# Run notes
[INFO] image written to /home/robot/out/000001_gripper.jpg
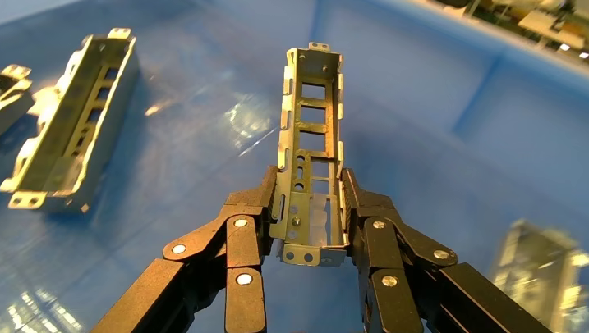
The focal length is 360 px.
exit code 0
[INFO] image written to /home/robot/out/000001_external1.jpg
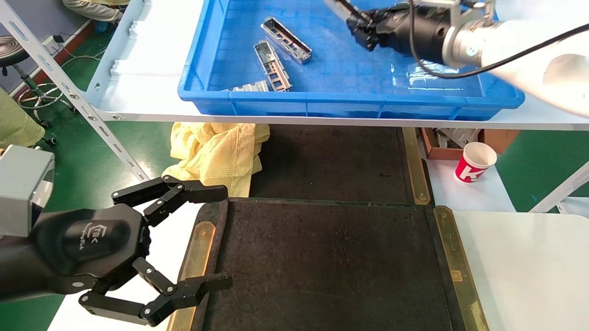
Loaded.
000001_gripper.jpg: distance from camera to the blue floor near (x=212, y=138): 0.25 metres
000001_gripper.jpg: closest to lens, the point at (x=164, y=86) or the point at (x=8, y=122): The point at (x=8, y=122)
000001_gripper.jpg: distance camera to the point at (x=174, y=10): 0.34 metres
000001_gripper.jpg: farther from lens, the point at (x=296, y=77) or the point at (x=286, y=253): The point at (x=296, y=77)
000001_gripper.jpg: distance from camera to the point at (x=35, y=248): 0.18 metres
